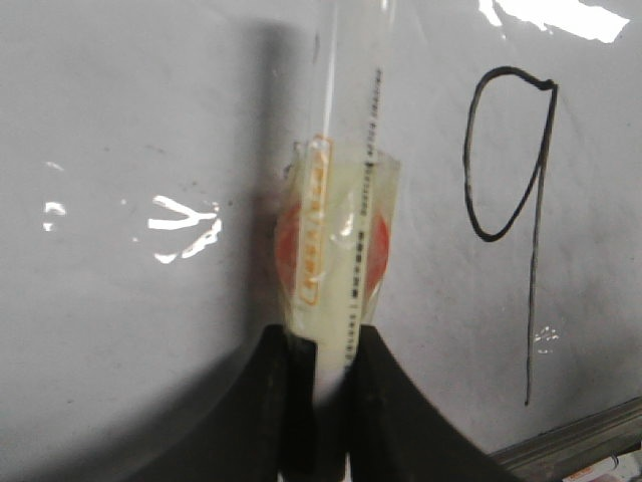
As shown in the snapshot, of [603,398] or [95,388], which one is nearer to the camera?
[95,388]

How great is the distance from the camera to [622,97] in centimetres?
20.7

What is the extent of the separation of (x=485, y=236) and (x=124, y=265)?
0.384 feet

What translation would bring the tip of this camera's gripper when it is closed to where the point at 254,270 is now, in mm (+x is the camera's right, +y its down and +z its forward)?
(-16, -21, 7)

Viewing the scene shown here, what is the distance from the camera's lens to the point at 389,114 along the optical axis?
0.142 m

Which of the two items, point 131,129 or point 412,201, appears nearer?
point 131,129

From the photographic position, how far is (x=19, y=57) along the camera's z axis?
0.308 ft

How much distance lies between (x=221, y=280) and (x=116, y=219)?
0.028 meters

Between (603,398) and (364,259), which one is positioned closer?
(364,259)

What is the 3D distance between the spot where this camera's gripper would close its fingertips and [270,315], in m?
0.018

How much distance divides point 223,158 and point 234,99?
0.014 meters

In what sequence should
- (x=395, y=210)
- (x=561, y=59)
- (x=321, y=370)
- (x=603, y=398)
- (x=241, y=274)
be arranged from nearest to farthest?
(x=321, y=370) < (x=241, y=274) < (x=395, y=210) < (x=561, y=59) < (x=603, y=398)

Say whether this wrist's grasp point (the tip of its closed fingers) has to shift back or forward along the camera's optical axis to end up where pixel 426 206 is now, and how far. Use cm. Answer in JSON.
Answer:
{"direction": "forward", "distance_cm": 3.8}

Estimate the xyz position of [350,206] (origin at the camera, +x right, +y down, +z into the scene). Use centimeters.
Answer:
(0.5, -0.3, 9.1)

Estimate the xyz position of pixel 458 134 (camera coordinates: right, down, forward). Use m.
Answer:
(0.044, -0.028, 0.158)

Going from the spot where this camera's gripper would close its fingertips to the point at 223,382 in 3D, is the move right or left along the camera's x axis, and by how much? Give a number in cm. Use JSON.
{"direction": "left", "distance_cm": 2.4}

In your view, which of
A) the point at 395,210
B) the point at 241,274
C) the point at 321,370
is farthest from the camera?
the point at 395,210

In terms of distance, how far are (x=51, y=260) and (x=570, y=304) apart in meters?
0.189

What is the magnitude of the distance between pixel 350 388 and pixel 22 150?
78 mm

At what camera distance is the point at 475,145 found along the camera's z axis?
16.3 cm

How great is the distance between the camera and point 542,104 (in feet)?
0.587

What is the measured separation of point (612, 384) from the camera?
22.9 cm

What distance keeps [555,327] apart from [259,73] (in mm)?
156

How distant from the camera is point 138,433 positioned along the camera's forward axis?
0.112 meters

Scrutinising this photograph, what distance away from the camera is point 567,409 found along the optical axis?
0.688ft

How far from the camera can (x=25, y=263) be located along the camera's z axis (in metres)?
0.098

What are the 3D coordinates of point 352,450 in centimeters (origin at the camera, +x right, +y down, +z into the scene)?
(0.6, 4.5, 9.8)
